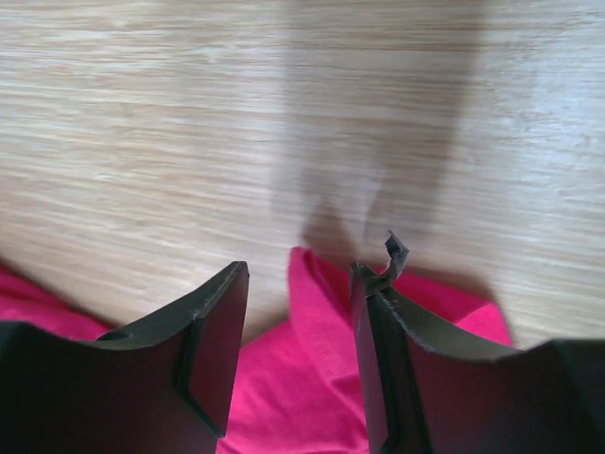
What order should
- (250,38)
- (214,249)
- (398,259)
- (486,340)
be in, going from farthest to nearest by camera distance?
(214,249)
(398,259)
(250,38)
(486,340)

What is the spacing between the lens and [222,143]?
0.513 ft

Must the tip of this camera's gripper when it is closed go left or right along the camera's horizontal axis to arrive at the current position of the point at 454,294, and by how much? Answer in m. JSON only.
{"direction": "right", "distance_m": 0.067}

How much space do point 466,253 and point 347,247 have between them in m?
0.050

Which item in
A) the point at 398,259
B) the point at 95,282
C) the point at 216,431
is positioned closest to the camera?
the point at 216,431

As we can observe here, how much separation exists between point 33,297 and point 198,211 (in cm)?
21.8

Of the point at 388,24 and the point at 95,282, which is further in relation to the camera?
the point at 95,282

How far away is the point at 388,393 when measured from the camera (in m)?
0.082

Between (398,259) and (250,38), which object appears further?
(398,259)

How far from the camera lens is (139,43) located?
0.461 feet

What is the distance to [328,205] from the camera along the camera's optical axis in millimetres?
158

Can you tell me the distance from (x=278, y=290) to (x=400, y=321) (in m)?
0.123

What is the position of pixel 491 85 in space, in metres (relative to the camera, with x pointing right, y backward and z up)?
(0.056, -0.110, 0.042)

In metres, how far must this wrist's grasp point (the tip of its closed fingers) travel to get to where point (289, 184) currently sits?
0.037

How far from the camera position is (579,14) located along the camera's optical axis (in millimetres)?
94

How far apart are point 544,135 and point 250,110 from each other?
10.1 cm

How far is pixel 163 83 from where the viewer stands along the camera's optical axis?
0.148 metres

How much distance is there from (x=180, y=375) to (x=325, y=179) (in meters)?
0.098

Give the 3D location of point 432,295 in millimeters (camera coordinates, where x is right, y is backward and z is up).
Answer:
(55, -157, -29)

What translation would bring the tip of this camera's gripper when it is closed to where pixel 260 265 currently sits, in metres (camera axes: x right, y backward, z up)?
(-0.020, -0.047, -0.003)

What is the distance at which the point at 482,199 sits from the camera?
0.434 ft

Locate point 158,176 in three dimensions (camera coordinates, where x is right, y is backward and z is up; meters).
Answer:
(-0.072, -0.182, 0.025)

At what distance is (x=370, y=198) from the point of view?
148mm

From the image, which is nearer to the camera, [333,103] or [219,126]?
[333,103]

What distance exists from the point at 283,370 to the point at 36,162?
0.600ft

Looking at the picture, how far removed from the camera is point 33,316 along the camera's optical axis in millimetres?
288

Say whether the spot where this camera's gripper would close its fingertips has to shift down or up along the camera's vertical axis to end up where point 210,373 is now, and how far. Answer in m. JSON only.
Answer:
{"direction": "down", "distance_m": 0.018}
